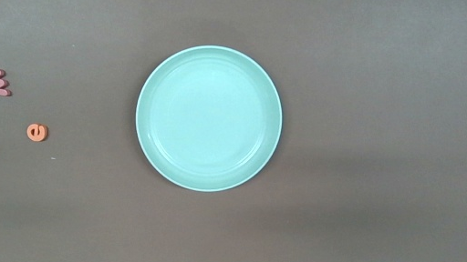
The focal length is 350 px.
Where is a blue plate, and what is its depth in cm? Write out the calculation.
Position in the image: (209, 112)
Endpoints: (136, 118), (281, 118)
Apparent span = 281 - 136 = 145 px
Real span ≈ 19.6 cm
Distance = focal length * real span / apparent span = 350 * 19.6 / 145 = 47.3 cm
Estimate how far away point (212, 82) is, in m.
0.482
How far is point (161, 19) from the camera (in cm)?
46.6
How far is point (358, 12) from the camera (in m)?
0.462
